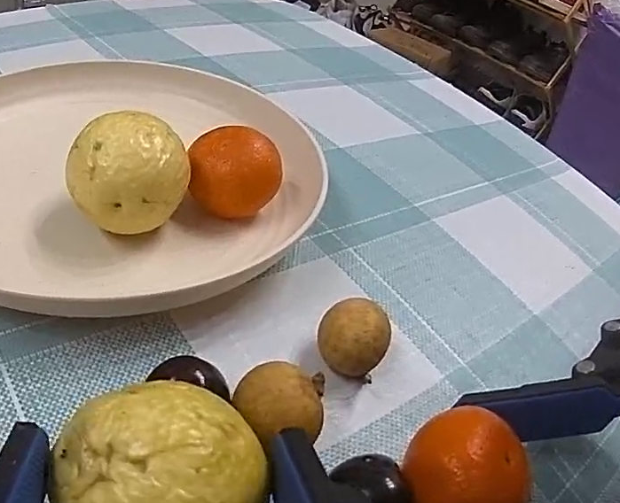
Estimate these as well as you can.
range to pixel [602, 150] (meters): 1.626
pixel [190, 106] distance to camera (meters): 0.342
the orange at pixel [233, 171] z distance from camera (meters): 0.252
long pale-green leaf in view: no
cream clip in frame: no
